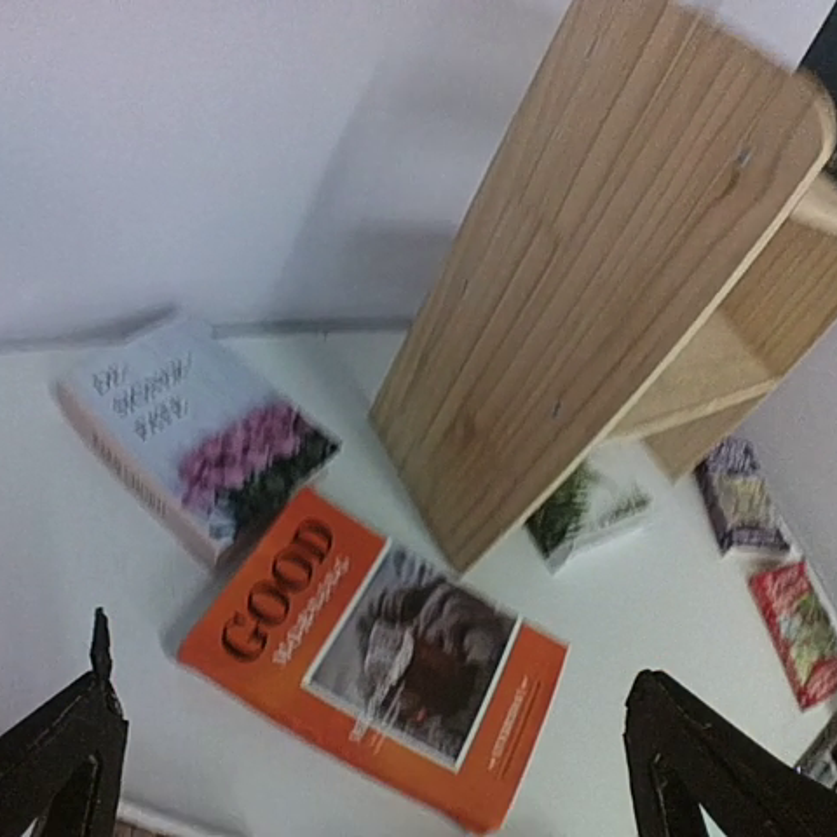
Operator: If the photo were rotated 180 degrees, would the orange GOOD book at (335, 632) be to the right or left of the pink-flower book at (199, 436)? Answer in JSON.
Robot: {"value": "left"}
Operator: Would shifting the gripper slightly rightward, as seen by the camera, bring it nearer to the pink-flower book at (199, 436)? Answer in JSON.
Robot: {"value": "no"}
